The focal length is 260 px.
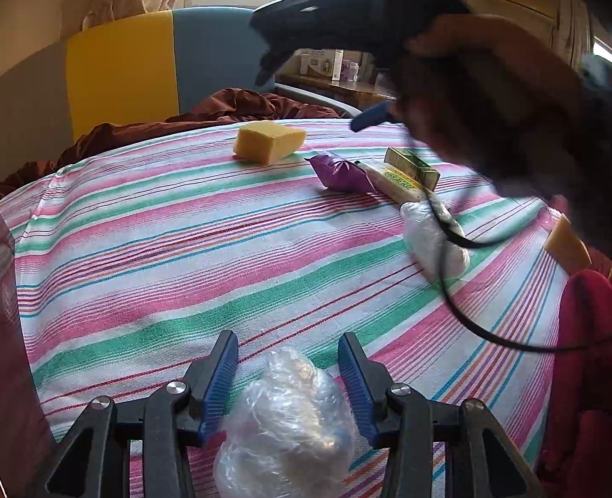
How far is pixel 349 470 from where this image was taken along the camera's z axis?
0.079m

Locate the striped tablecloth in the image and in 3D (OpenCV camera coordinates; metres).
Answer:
(164,260), at (-0.092, 0.006, 0.153)

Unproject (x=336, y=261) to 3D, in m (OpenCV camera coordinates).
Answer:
(0.021, 0.008, 0.176)

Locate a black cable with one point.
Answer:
(480, 330)

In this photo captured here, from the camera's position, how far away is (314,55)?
1.056 metres

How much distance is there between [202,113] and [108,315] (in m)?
0.502

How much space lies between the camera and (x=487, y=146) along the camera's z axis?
0.085 m

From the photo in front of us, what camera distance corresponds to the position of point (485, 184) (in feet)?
1.290

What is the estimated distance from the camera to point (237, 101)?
0.537m

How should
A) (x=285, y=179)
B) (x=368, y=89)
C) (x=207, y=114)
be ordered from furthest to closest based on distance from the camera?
(x=368, y=89)
(x=207, y=114)
(x=285, y=179)

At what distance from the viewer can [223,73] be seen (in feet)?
2.447

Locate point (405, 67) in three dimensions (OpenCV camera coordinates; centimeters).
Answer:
(5.8, -10.3, 11.5)

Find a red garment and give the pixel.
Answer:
(593,354)

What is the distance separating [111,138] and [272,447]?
1.454 ft

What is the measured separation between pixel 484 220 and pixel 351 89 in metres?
0.816

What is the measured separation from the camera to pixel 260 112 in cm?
58.4

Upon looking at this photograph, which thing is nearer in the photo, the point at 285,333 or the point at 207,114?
the point at 285,333

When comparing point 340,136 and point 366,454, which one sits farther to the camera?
point 340,136

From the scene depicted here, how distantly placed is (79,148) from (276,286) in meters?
0.415

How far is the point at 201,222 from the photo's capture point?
189 mm
